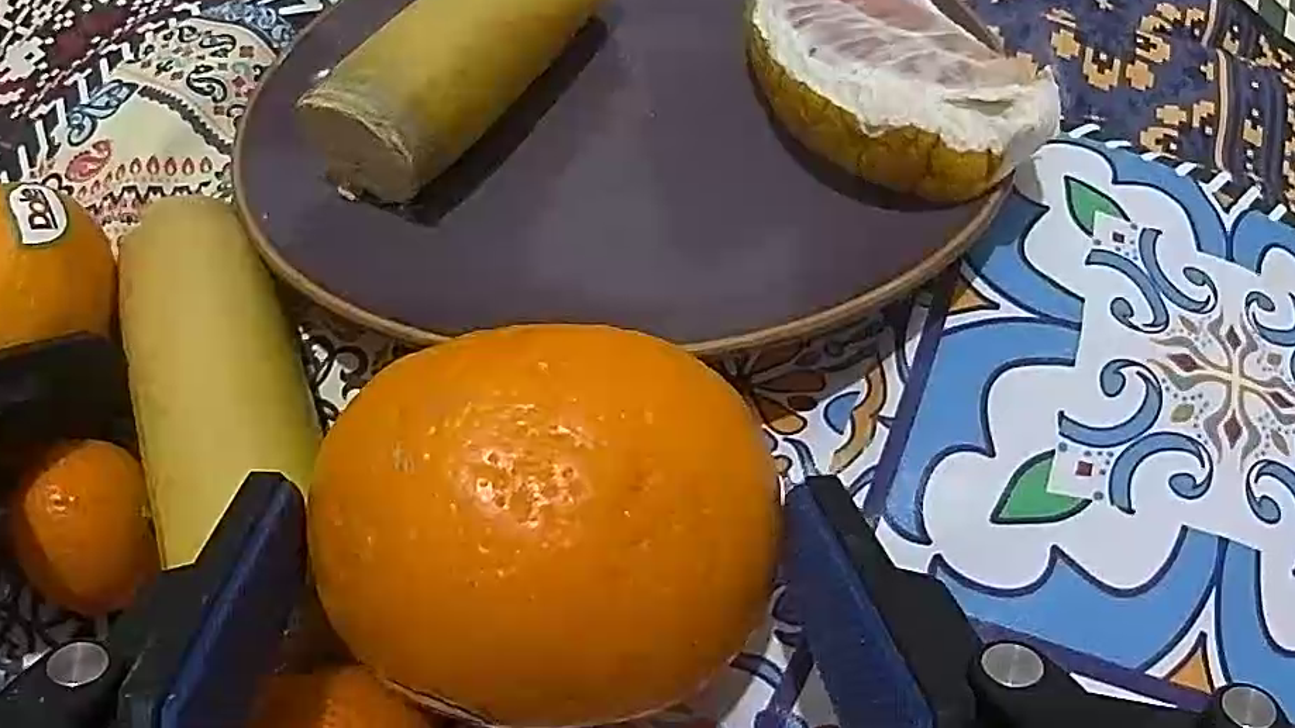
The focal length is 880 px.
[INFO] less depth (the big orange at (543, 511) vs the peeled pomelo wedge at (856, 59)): The big orange.
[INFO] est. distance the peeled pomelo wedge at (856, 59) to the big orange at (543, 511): 5.0 inches.
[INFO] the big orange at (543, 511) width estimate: 2.4 inches.
